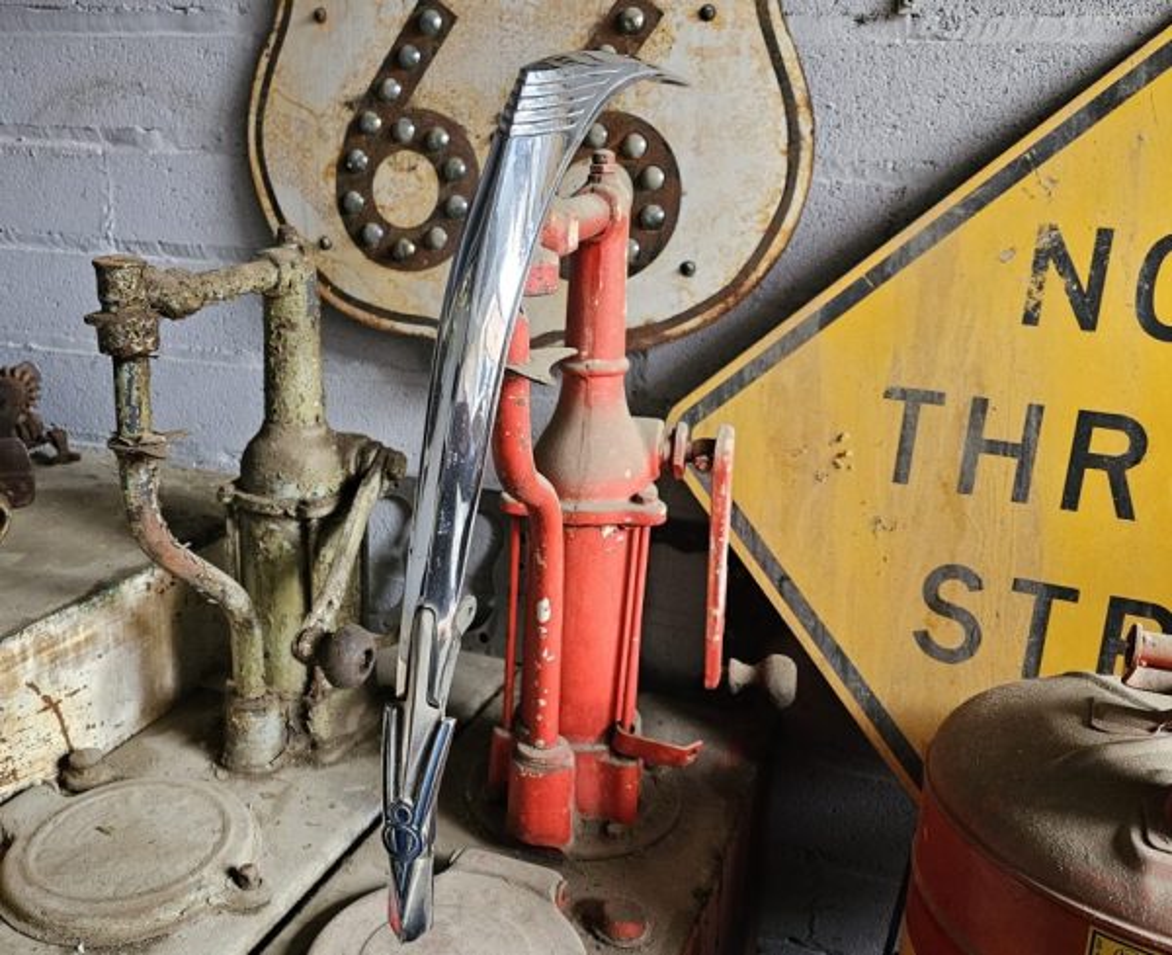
approx. length of the chrome hood ornament: 0.59 meters.
the cast iron water pump at (588, 538) maximum length: 0.58 meters.
line length the chrome hood ornament at (461, 442) to the cast iron water pump at (588, 538): 0.31 meters.
